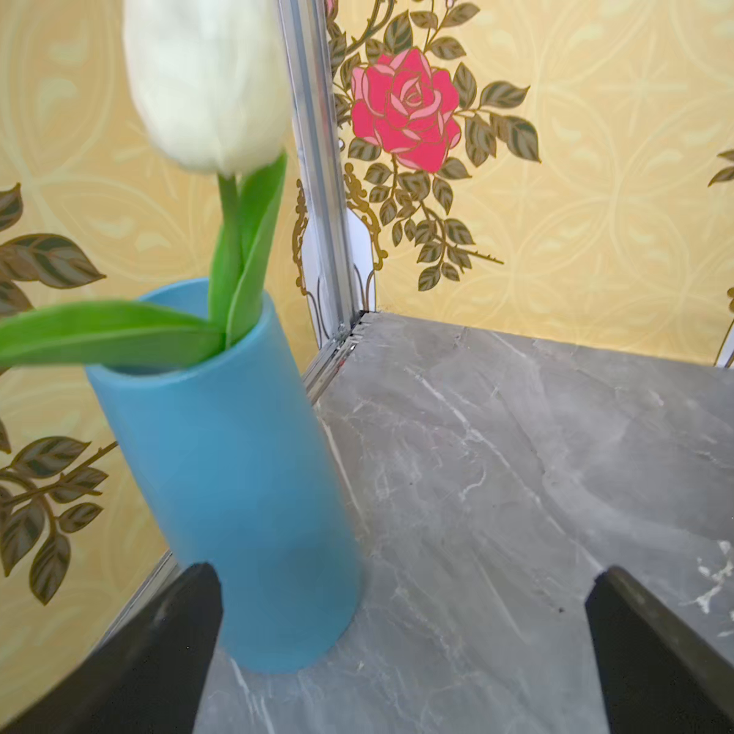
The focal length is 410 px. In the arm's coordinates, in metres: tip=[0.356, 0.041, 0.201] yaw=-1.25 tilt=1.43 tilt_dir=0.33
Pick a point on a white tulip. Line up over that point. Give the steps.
White tulip: pixel (207, 82)
Going straight down, the gripper lands: below the picture
Error right in the picture ≈ -0.032 m
Error up in the picture ≈ 0.041 m
Picture right, in the arm's axes = (cos(yaw), sin(yaw)) = (cos(-1.25), sin(-1.25)) = (0.315, -0.949)
Picture up, in the arm's axes = (-sin(yaw), cos(yaw)) = (0.949, 0.315)
Move = error right · picture right + error up · picture up = -0.032 · (0.315, -0.949) + 0.041 · (0.949, 0.315) = (0.029, 0.043) m
Goal = tip + move = (0.356, 0.041) + (0.029, 0.043) = (0.385, 0.084) m
Length of the move = √(0.029² + 0.043²) = 0.052 m
Lined up already (within 0.02 m)? 0.052 ≥ 0.02, so no
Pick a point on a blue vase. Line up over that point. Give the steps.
Blue vase: pixel (227, 482)
Going straight down, the gripper lands: below the picture
Error right in the picture ≈ -0.071 m
Error up in the picture ≈ 0.059 m
Picture right, in the arm's axes = (cos(yaw), sin(yaw)) = (cos(-1.25), sin(-1.25)) = (0.315, -0.949)
Picture up, in the arm's axes = (-sin(yaw), cos(yaw)) = (0.949, 0.315)
Move = error right · picture right + error up · picture up = -0.071 · (0.315, -0.949) + 0.059 · (0.949, 0.315) = (0.034, 0.086) m
Goal = tip + move = (0.356, 0.041) + (0.034, 0.086) = (0.390, 0.127) m
Length of the move = √(0.034² + 0.086²) = 0.092 m
Lined up already (within 0.02 m)? 0.092 ≥ 0.02, so no
